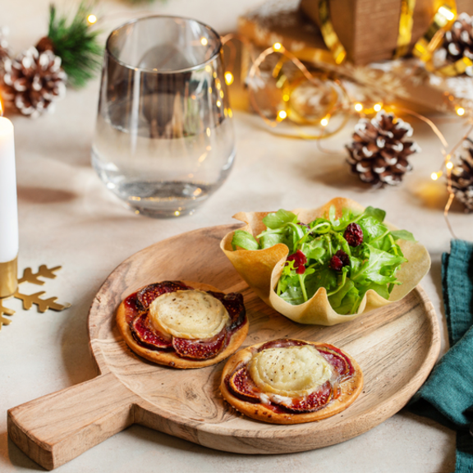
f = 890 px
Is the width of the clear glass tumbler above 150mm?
No
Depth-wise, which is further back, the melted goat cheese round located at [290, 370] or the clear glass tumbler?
The clear glass tumbler
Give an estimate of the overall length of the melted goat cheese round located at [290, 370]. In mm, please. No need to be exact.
53mm
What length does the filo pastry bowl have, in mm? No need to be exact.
138mm
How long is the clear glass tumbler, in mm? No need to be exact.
160mm
